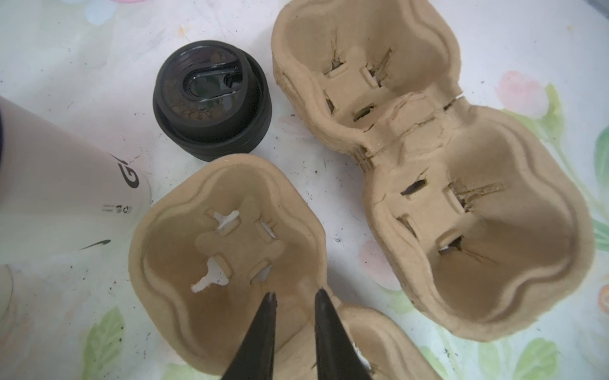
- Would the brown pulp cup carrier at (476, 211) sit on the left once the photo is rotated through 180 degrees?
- Yes
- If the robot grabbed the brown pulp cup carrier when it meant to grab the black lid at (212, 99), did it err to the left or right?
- Right
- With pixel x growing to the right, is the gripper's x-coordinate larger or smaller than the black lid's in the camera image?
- Larger
